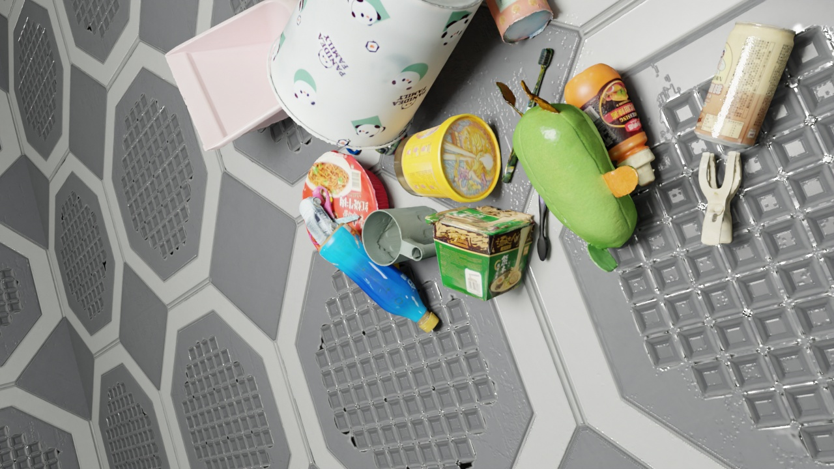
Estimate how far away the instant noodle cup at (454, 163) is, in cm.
84.3
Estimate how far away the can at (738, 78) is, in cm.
60.0
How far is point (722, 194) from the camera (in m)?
0.619
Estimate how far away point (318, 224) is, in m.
0.968
